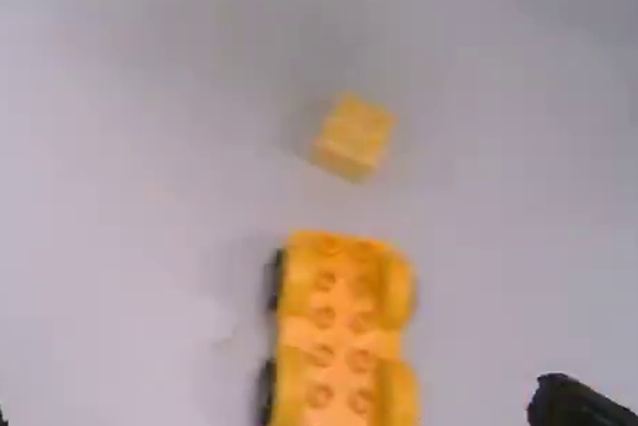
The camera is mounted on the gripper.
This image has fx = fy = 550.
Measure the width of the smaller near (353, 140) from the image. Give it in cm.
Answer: It measures about 3 cm.
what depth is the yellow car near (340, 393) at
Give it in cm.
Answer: The camera is 21 cm from the yellow car near (340, 393).
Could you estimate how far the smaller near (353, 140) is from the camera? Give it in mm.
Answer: I'd say 278 mm.
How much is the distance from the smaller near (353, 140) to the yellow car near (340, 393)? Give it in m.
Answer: Just about 0.13 m.
